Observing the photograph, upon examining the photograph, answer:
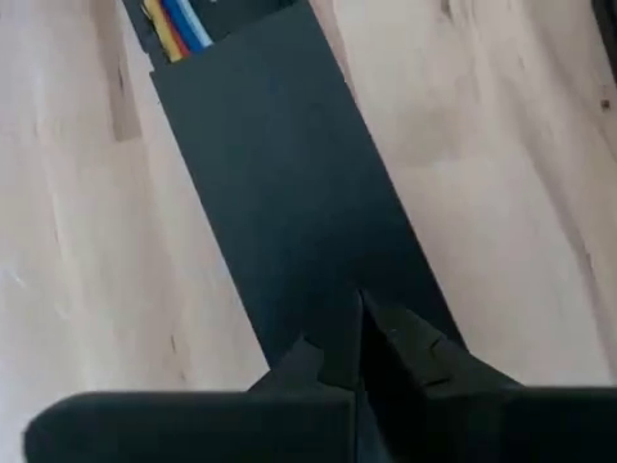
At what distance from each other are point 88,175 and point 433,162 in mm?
137

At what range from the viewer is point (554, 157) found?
0.490 ft

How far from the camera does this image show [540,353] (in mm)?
144

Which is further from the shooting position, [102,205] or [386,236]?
[102,205]

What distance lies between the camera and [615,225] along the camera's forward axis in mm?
145

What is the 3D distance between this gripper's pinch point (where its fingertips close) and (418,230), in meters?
0.055

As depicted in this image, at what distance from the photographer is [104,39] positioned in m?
0.174

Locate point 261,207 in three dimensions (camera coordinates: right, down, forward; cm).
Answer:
(-1.2, -0.6, 11.2)

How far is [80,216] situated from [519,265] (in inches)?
6.71

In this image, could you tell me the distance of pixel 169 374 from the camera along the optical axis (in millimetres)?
160

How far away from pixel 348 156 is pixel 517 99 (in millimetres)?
84

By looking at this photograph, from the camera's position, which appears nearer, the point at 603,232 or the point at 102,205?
the point at 603,232

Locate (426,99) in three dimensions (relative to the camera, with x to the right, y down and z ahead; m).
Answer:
(0.045, -0.050, 0.157)

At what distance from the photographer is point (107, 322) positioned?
6.49 inches

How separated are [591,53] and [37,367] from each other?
0.245m

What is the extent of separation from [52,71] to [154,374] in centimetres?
13.1

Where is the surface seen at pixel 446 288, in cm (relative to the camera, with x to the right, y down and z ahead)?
(5.1, 2.1, 15.0)

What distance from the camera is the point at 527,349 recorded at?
145 millimetres

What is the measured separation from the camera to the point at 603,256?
0.144 m

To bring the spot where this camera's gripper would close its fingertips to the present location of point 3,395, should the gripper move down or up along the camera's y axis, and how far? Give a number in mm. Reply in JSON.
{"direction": "down", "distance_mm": 46}

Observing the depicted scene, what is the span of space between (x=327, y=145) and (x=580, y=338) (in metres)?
0.114

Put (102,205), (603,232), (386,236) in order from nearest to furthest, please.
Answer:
(386,236) < (603,232) < (102,205)

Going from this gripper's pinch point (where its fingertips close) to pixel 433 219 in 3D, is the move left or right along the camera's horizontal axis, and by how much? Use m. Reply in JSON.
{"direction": "right", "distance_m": 0.032}

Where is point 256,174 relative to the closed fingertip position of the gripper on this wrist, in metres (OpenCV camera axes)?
(-0.029, -0.034, 0.005)

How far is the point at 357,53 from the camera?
6.37 inches

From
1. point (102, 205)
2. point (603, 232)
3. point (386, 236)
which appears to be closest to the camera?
point (386, 236)
